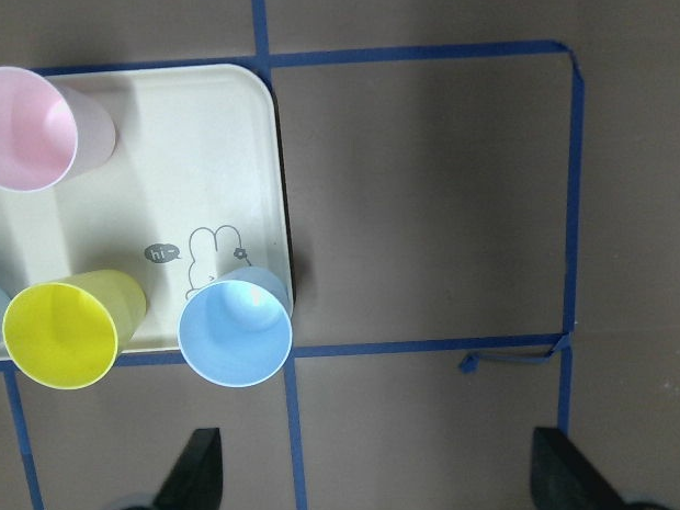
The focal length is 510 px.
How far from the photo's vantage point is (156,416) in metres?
0.45

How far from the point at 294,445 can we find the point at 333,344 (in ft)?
0.33

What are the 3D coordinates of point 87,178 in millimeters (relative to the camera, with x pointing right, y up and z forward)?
(-199, 61, 401)

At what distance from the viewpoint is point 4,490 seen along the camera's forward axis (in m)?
0.46

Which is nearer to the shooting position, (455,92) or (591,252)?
(455,92)

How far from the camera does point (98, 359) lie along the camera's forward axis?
1.242ft

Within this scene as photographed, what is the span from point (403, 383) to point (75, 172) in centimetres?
30.4

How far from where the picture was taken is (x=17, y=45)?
1.252 ft

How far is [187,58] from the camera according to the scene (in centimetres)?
38.5

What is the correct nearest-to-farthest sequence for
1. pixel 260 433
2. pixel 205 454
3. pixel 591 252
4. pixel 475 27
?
pixel 205 454
pixel 475 27
pixel 591 252
pixel 260 433

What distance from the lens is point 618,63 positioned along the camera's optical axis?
0.39 metres

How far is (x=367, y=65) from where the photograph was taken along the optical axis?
0.39 m

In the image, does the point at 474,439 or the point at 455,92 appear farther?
the point at 474,439

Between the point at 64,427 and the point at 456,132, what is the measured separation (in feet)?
1.38

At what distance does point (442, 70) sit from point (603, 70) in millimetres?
124

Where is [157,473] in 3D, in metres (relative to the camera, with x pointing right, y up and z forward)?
(-0.165, -0.198, 0.461)

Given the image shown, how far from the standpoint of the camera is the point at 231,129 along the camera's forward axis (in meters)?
0.40

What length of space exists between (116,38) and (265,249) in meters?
0.19

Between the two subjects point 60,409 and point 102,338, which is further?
point 60,409

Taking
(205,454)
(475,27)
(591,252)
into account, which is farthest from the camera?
(591,252)

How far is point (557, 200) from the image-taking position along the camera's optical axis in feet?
1.35

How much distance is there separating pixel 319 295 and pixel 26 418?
28.2 cm

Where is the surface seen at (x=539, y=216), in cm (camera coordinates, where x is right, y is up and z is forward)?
(16.2, 3.1, 41.4)
